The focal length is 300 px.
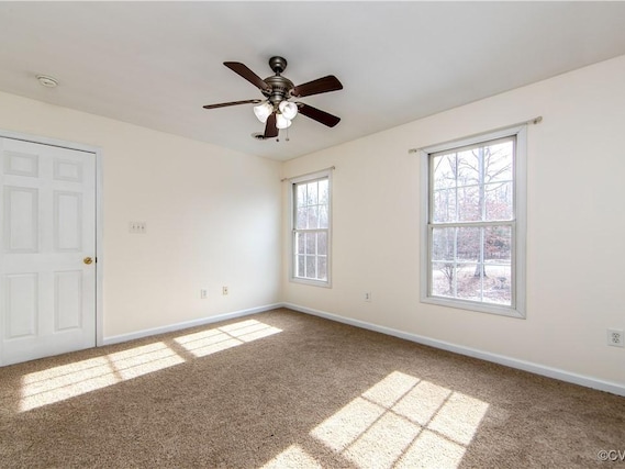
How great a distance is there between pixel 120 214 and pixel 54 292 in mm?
969

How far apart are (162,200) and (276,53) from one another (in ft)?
7.77

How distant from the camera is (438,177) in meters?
3.24

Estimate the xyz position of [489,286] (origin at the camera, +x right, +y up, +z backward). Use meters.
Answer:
(1.70, -0.50, -2.84)

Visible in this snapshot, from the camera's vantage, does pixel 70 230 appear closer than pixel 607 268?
No

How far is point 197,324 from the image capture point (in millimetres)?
3924

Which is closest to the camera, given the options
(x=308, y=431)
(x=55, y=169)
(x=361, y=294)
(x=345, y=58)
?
(x=308, y=431)

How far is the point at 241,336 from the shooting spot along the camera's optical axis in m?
3.51

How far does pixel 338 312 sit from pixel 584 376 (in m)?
2.55

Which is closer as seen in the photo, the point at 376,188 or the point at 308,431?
the point at 308,431

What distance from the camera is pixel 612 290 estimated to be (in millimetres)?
2194

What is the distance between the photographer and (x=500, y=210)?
279cm

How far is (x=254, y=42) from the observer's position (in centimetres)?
201

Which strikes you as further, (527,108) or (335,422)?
(527,108)

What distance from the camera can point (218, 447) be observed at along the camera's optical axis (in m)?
1.65

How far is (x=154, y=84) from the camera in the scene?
8.37ft

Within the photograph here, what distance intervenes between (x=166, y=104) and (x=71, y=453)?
9.15 ft

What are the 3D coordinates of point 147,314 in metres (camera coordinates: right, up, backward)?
(-1.95, -0.95, -3.53)

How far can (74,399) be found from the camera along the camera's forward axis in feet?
7.02

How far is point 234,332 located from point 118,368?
50.3 inches

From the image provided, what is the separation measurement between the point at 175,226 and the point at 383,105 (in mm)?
2835

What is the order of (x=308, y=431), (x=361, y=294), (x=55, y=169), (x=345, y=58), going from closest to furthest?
1. (x=308, y=431)
2. (x=345, y=58)
3. (x=55, y=169)
4. (x=361, y=294)

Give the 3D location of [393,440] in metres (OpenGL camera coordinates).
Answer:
(0.47, -1.18, -1.70)
